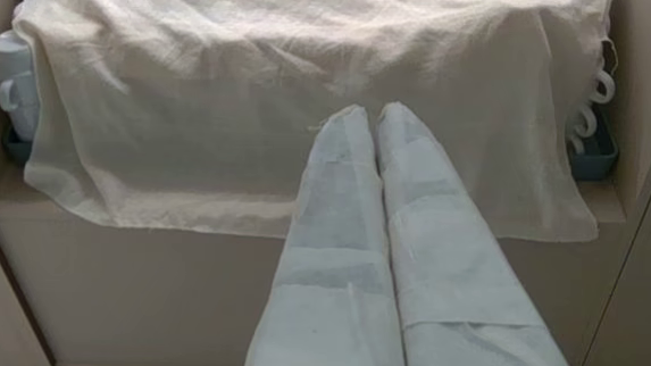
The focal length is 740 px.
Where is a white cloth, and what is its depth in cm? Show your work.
Position in the image: (215, 32)
Edges: (38, 77), (591, 86)
Size in the image = √((591 - 38)² + (86 - 77)²) = 553 px
Physical size ≈ 67.6 cm
Depth = focal length × physical size / size in the image = 740 × 67.6 / 553 = 90.5 cm
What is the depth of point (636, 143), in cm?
88.1
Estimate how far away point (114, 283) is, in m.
1.04
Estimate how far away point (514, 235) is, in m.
0.91
